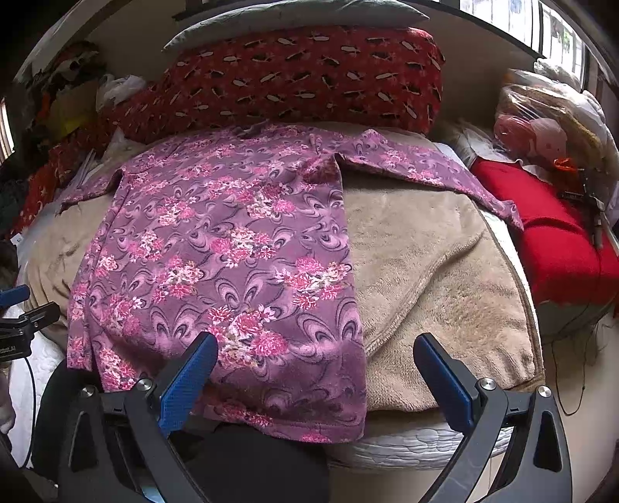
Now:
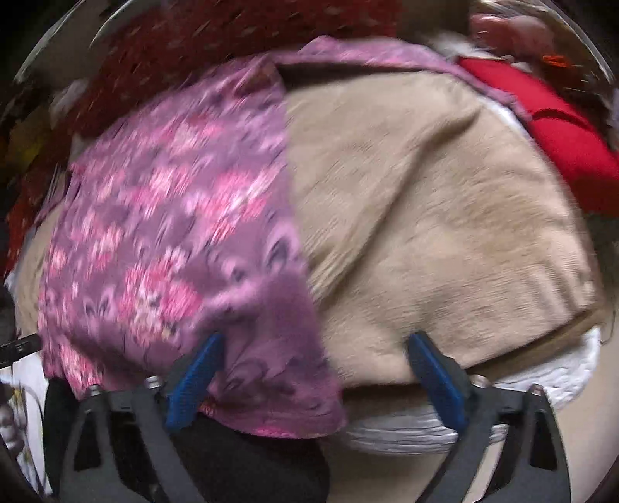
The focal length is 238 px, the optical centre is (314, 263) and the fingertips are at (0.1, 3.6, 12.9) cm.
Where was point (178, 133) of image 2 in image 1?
[256, 199]
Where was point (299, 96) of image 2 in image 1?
[353, 196]
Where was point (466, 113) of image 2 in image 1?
[471, 241]
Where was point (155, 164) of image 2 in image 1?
[235, 221]
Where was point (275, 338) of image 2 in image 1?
[338, 376]
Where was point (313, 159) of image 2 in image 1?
[365, 263]
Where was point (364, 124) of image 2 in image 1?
[401, 241]
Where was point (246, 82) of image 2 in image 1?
[315, 172]
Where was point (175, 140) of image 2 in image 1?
[253, 204]
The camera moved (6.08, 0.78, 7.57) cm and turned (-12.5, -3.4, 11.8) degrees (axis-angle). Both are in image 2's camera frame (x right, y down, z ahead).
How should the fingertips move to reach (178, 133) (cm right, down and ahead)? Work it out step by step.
In image 1: (256, 199)
Lens distortion: too large to triangulate
Depth by eye ~ 18.6 cm
Right of the camera ~ -13.8 cm
Down from the camera ~ -13.2 cm
Offset = (right, down, depth) - fingertips = (-13.8, -13.2, 18.6) - (0.1, 3.6, 12.9) = (-13.9, -16.8, 5.7) cm
Would closing now pinch that exact spot? no
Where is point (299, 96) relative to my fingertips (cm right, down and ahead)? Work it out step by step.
In image 1: (353, 196)
Lens distortion: too large to triangulate
Depth by eye ~ 19.6 cm
Right of the camera ~ -1.5 cm
Down from the camera ~ -16.8 cm
Offset = (right, down, depth) - fingertips = (-1.5, -16.8, 19.6) - (0.1, 3.6, 12.9) = (-1.6, -20.4, 6.7) cm
Would closing now pinch that exact spot? no
